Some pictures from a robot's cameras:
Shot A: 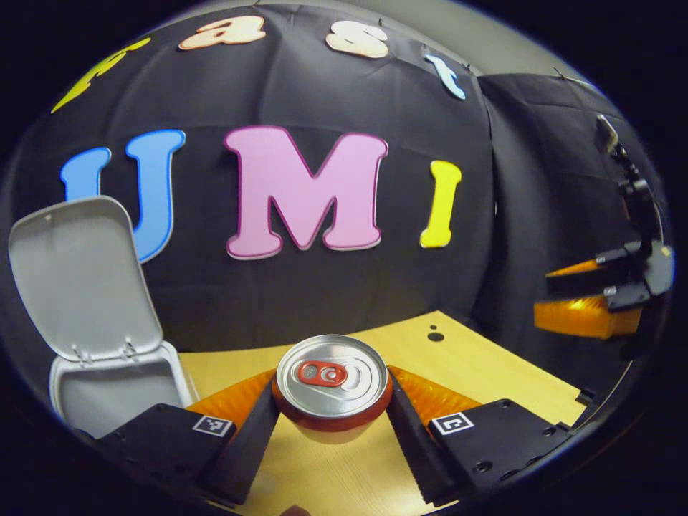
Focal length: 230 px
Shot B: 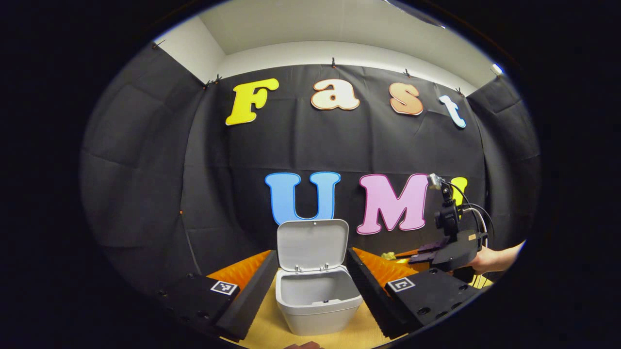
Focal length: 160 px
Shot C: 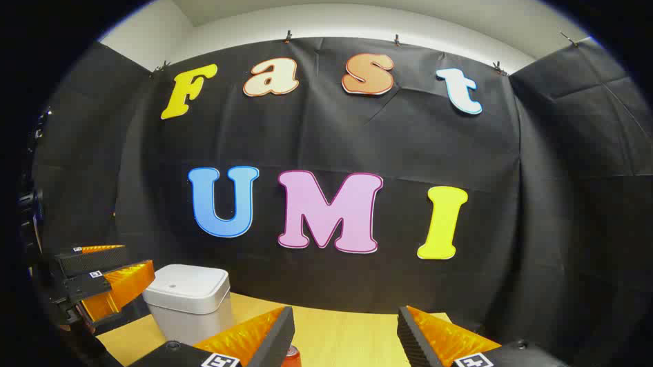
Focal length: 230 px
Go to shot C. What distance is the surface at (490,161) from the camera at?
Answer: 42.4 cm
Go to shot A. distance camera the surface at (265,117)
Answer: 36.6 cm
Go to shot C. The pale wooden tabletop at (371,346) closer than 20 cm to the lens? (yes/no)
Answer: no
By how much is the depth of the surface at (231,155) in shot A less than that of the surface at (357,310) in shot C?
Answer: 13.2 cm
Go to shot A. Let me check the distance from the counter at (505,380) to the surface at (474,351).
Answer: 15.5 cm
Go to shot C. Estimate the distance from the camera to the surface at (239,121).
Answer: 50.1 cm
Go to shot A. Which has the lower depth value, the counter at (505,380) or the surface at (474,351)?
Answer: the counter at (505,380)
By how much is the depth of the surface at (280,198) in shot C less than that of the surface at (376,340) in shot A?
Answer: 13.6 cm
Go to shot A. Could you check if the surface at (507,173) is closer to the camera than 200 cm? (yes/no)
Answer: yes
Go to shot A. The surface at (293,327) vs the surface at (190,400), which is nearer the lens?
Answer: the surface at (190,400)
